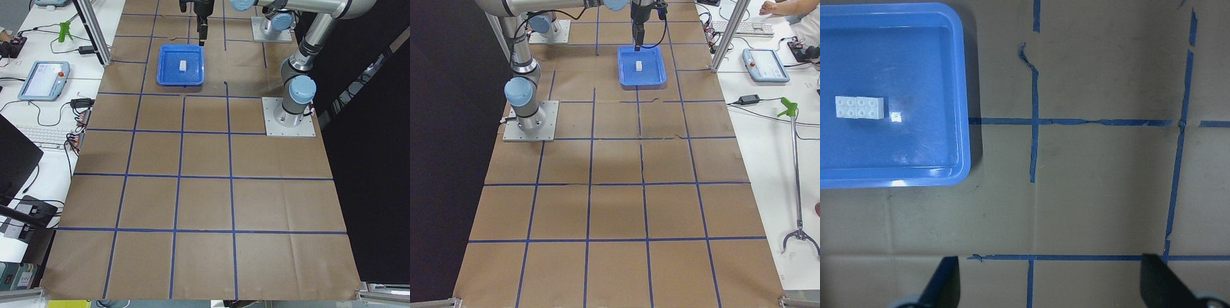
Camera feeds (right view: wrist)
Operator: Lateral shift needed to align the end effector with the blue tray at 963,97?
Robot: The lateral move that lines the hand up with the blue tray at 963,97 is 10.5 cm left.
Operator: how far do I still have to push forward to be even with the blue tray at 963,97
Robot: The fingertips would draw even with the blue tray at 963,97 after a forward move of 28.6 cm.
